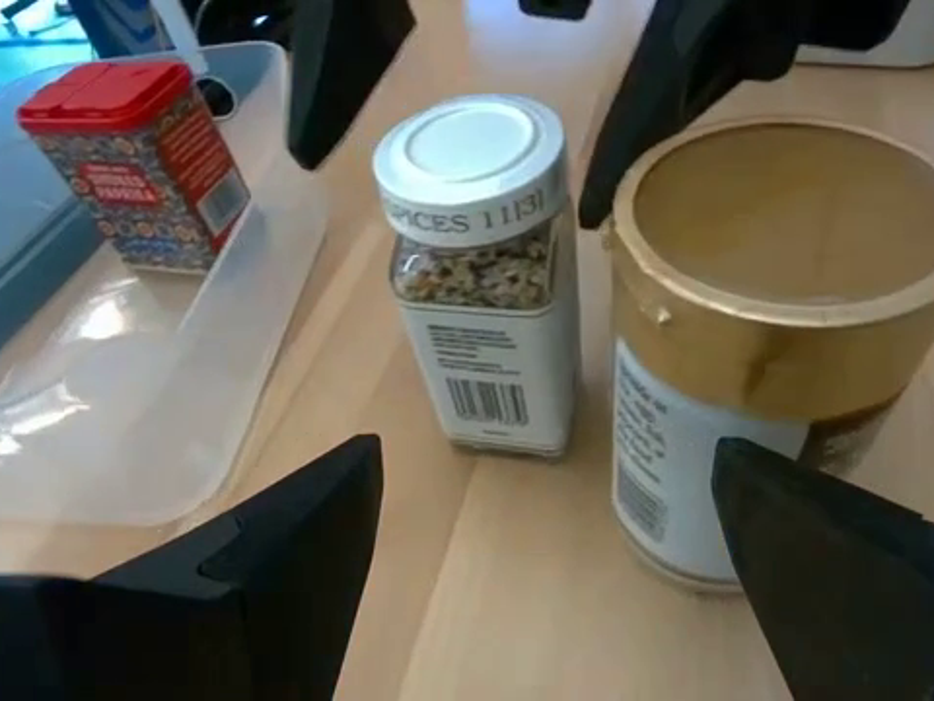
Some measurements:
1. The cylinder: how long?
107 mm.
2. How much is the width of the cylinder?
57 mm.
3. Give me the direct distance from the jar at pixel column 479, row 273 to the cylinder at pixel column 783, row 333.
71 mm.
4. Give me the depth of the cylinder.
94 mm.
